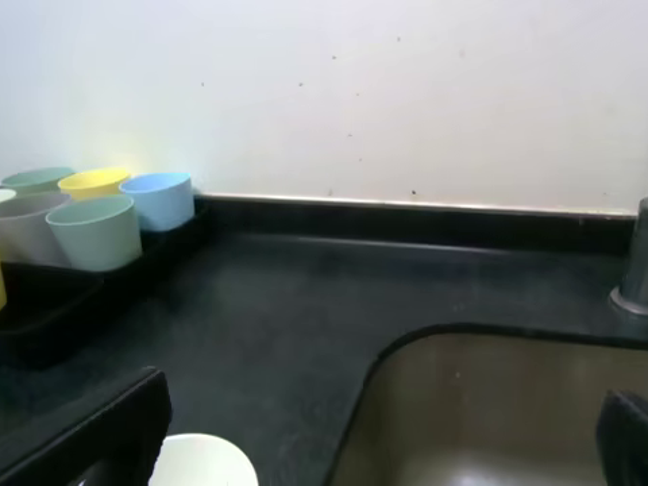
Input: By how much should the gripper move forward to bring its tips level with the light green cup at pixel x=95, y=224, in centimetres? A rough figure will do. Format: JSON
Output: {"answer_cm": 29}
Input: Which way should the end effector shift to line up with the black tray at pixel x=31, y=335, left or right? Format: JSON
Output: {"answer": "left"}
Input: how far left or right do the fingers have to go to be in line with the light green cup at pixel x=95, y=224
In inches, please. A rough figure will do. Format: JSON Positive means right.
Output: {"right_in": -11}
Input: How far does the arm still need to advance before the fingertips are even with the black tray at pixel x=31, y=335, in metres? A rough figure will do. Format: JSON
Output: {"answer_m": 0.19}
